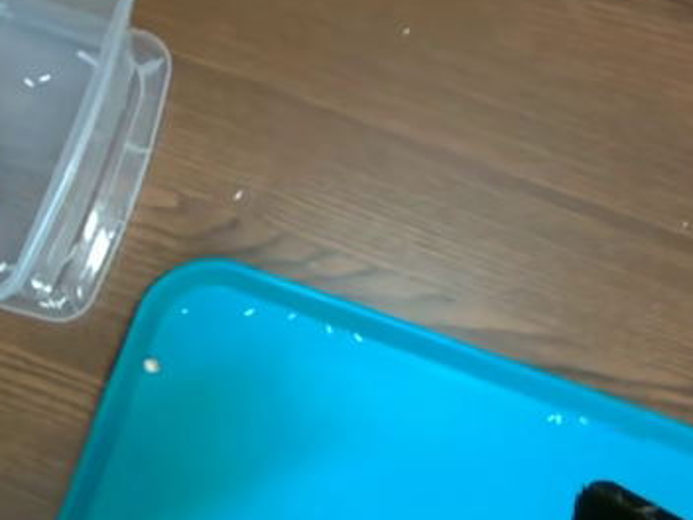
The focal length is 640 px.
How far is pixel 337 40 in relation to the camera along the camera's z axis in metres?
0.436

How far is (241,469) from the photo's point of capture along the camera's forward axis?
14.79 inches

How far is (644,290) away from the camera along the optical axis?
450 millimetres

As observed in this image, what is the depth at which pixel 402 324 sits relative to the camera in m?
0.398

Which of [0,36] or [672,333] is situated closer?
[0,36]

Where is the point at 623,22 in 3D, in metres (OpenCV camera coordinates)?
(0.193, -0.167, 0.479)

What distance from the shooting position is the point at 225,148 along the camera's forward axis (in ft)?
1.343

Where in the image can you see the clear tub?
(81, 219)

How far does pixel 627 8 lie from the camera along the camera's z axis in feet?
1.580

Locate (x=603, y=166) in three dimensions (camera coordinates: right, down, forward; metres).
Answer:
(0.173, -0.063, 0.459)

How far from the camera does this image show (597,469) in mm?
421

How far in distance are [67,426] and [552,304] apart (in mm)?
316

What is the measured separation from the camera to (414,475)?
397 mm

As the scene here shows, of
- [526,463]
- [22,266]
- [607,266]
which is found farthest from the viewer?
[607,266]

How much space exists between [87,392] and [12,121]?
176mm

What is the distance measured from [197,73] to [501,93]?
0.205 m

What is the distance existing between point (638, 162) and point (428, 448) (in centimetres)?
24.4

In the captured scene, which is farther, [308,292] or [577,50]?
[577,50]
